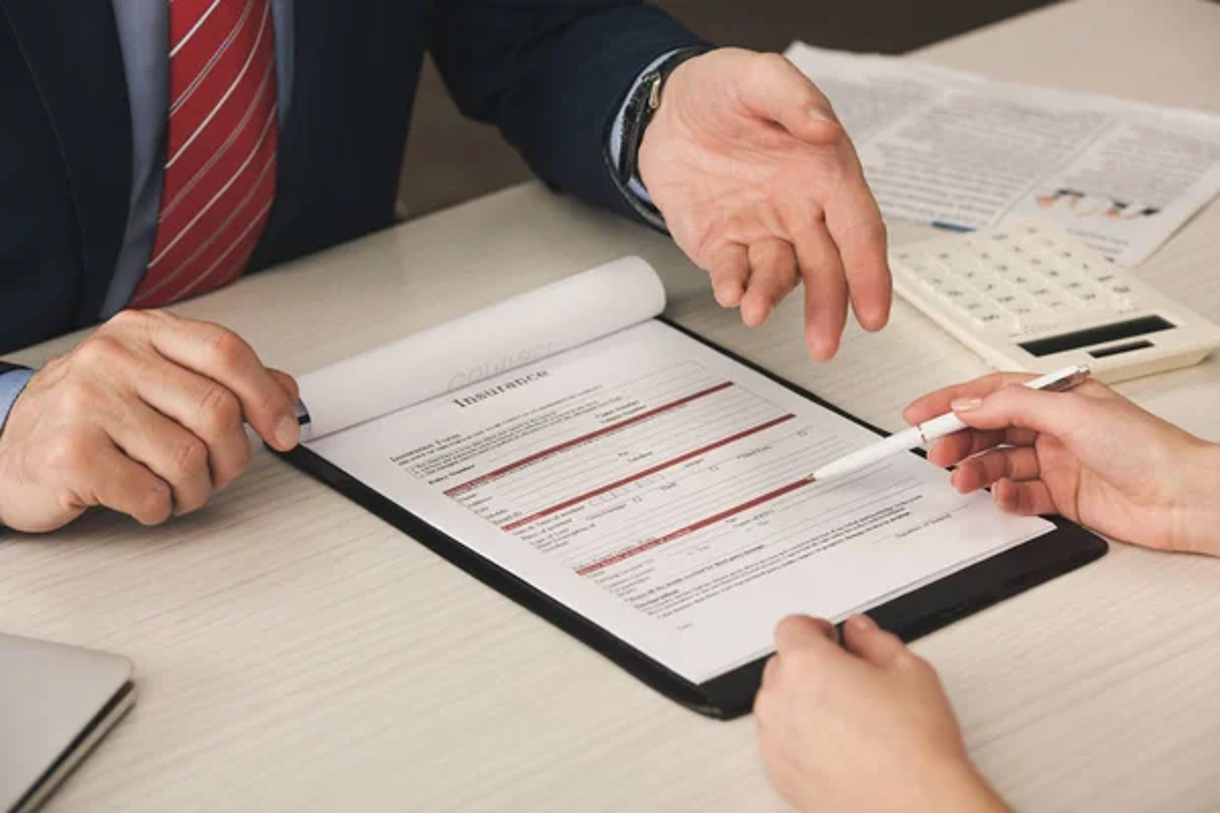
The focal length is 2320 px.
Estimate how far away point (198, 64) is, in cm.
123.2
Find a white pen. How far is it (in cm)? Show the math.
Location: (936, 429)
Edge pixels: (810, 478), (1086, 368)
Span in pixels = √((1086 - 810)² + (478 - 368)²) = 297 px
Real span ≈ 13.2 cm
Distance = focal length × real span / span in pixels = 2320 × 13.2 / 297 = 103.1 cm
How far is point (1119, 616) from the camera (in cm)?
95.9
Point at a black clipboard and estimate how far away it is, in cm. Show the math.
Location: (743, 677)
Edge pixels: (279, 452), (1096, 555)
Span in pixels = √((1096 - 279)² + (555 - 452)²) = 823 px
Real span ≈ 34.4 cm
Distance = focal length × real span / span in pixels = 2320 × 34.4 / 823 = 97.0 cm
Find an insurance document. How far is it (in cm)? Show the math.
Location: (663, 492)
Edge pixels: (303, 389), (1048, 529)
Span in pixels = √((1048 - 303)² + (529 - 389)²) = 758 px
Real span ≈ 33.8 cm
Distance = focal length × real span / span in pixels = 2320 × 33.8 / 758 = 103.5 cm
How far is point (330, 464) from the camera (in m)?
1.07
